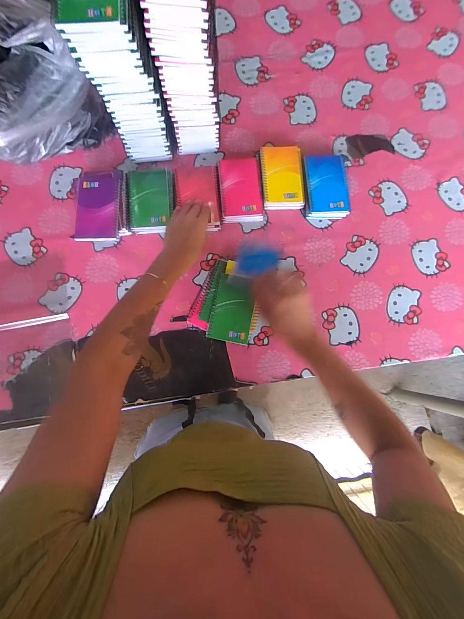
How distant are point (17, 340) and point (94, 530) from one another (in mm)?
502

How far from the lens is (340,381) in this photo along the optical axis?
0.440m

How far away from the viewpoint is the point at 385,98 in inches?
26.70

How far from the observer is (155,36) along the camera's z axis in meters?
0.413

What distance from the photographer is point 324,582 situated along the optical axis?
0.613 ft

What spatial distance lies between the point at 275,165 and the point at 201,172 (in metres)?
0.161

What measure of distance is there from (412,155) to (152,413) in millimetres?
1451

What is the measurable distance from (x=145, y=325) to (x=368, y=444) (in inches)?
14.92

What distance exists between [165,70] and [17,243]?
1.481ft

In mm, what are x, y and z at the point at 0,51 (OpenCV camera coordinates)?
(-405, -450, 490)

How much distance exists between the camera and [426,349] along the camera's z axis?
0.593 meters

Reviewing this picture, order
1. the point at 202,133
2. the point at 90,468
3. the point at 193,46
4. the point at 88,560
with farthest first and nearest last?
the point at 202,133, the point at 193,46, the point at 90,468, the point at 88,560

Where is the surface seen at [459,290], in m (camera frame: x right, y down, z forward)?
(0.495, -0.042, 0.611)

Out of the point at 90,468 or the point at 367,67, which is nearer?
the point at 90,468

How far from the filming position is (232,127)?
2.148ft

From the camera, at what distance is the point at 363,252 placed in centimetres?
61.4

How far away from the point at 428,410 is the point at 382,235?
42.62 inches

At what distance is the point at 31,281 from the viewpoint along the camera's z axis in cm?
58.9

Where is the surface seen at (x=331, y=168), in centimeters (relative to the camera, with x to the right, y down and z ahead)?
(21.9, -31.0, 61.5)

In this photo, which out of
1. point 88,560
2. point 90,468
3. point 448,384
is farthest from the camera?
point 448,384

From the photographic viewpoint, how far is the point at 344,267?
1.994 feet

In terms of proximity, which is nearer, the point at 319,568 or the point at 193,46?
the point at 319,568

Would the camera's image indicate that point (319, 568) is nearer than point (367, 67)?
Yes
